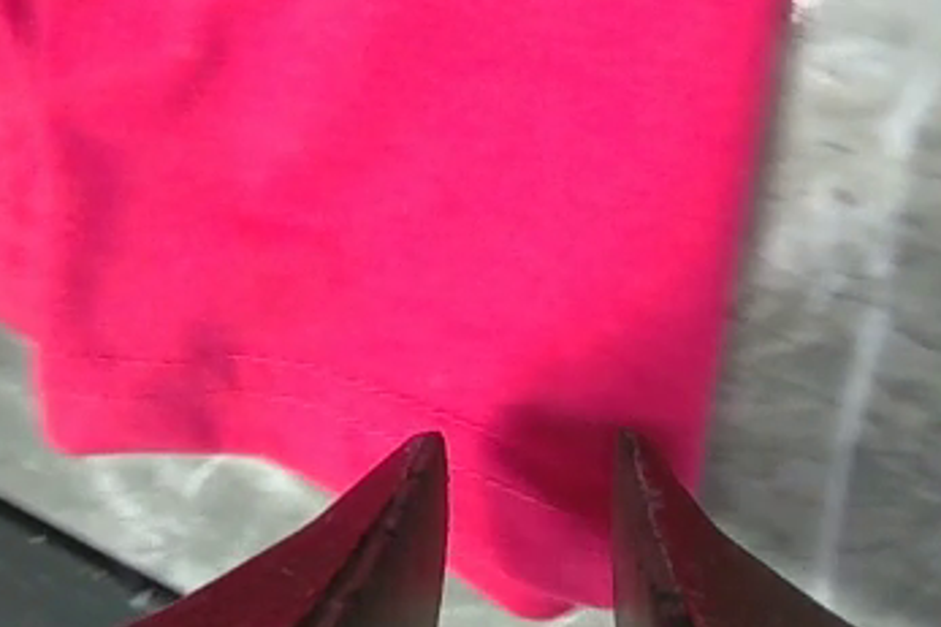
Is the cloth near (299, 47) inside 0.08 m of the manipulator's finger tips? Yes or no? yes
